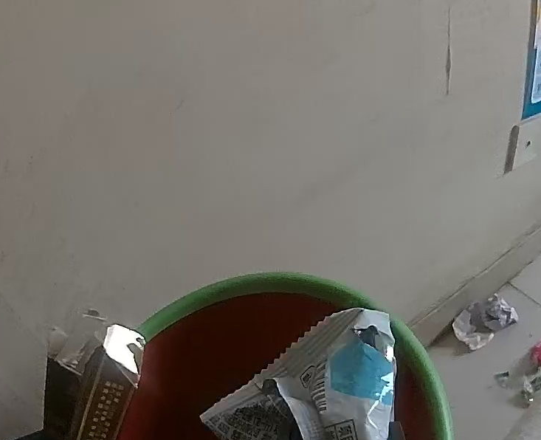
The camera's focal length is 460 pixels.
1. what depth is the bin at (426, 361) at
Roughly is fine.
It's about 9 in away.
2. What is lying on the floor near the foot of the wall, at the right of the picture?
It is a crumpled, silvery piece of litter.
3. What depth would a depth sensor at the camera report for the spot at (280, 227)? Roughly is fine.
It's roughly 19 in from the lens.
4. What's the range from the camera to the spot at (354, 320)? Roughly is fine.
About 5 in.
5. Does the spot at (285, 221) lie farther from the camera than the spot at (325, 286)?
yes
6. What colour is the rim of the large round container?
The rim is green.
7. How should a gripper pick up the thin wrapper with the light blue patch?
Pinch a folded edge gently
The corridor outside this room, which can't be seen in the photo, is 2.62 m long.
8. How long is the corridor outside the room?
The corridor is 2.62 m long.
